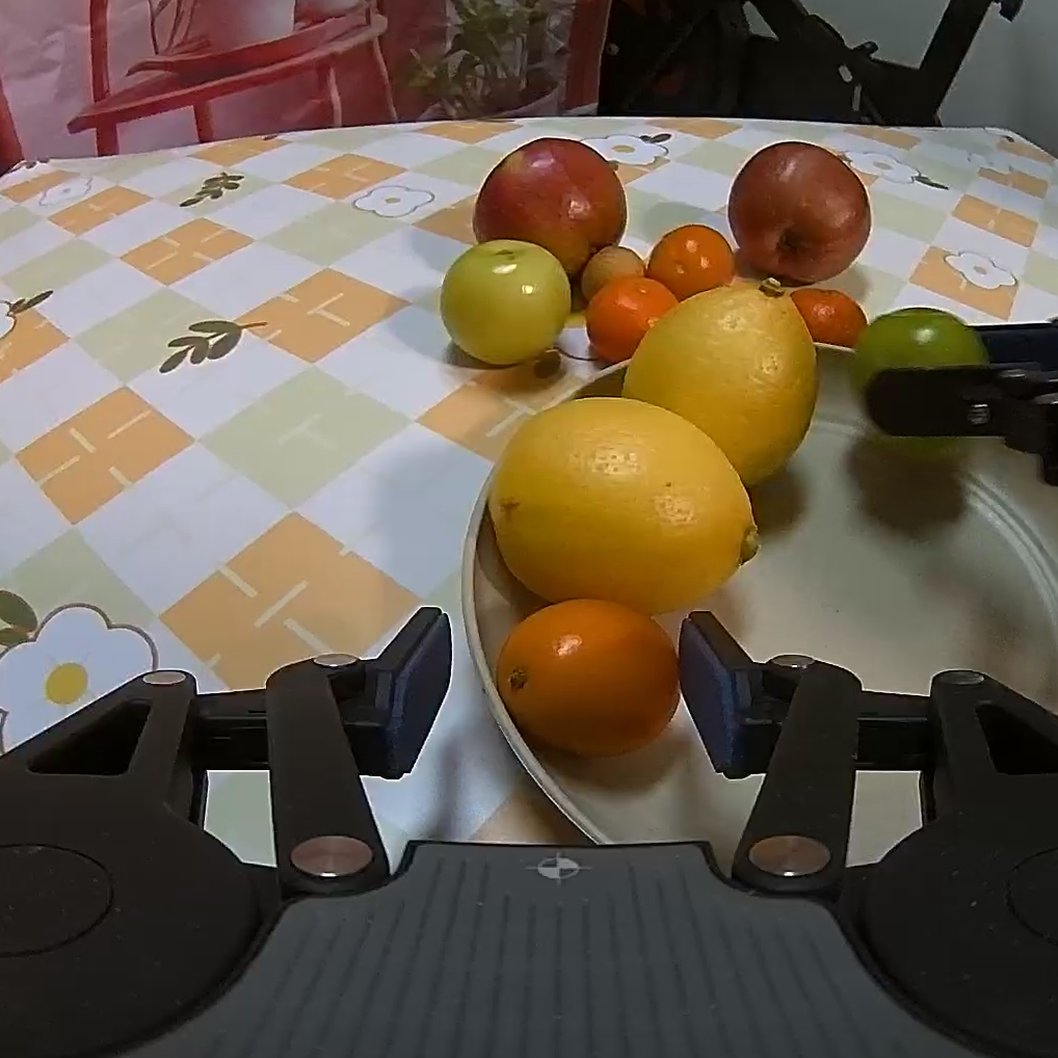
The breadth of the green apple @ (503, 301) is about 1.8 inches.
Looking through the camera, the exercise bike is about 48.8 inches away.
